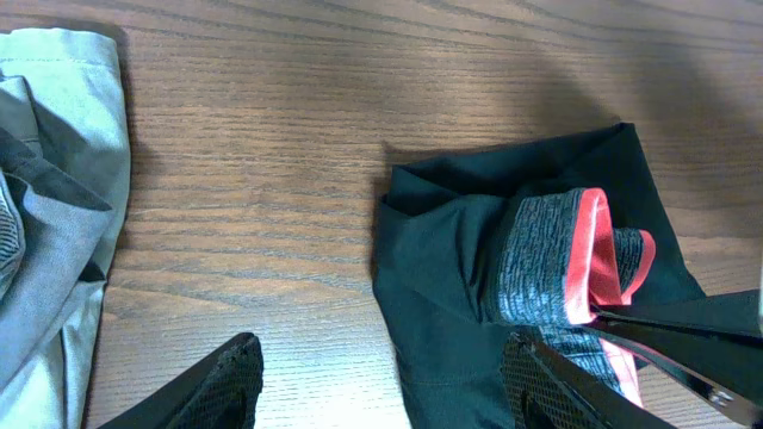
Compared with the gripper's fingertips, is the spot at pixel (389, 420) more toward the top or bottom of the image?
The spot at pixel (389, 420) is closer to the bottom edge than the gripper's fingertips.
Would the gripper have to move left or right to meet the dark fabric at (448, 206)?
Looks like right.
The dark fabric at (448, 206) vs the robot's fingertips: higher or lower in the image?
The dark fabric at (448, 206) is higher in the image.
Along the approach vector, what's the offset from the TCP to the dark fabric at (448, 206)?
About 15.1 cm along the axis.
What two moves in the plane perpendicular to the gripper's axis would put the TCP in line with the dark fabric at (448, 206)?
It's 4.1 cm to the right and 3.1 cm down in the gripper's frame.
